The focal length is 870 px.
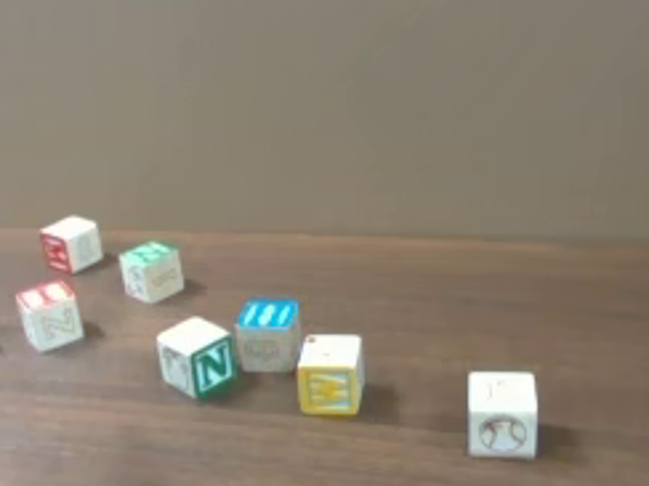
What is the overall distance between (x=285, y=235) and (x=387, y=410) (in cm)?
25.2

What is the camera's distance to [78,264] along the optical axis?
0.63m

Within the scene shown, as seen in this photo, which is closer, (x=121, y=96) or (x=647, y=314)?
(x=647, y=314)

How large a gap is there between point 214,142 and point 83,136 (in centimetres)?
11.0

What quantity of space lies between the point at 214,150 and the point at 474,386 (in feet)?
1.09

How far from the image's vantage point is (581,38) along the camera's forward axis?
1.857 feet

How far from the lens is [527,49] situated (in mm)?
577

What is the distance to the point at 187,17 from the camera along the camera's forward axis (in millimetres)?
622

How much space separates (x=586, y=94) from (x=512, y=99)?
0.159 ft

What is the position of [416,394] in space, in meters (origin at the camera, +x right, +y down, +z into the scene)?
(0.048, 0.080, 0.455)

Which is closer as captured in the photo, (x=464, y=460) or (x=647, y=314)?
(x=464, y=460)

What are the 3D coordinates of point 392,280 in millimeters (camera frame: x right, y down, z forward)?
(45, 25, 582)

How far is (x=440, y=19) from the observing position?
582 mm

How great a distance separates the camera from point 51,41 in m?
0.65

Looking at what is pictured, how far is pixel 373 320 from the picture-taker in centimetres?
53.3

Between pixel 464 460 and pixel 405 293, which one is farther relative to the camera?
pixel 405 293

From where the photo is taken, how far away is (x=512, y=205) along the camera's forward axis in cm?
62.4

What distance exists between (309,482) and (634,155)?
33.6 cm

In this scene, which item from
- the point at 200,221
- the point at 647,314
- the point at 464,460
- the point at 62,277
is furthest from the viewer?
the point at 200,221

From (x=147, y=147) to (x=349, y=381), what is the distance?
12.48 inches

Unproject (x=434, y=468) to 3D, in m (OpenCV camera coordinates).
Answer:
(0.051, 0.105, 0.398)

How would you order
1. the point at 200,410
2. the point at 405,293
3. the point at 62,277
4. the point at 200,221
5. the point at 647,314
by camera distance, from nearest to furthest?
the point at 200,410
the point at 647,314
the point at 405,293
the point at 62,277
the point at 200,221

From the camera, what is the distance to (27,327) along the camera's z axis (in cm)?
53.1
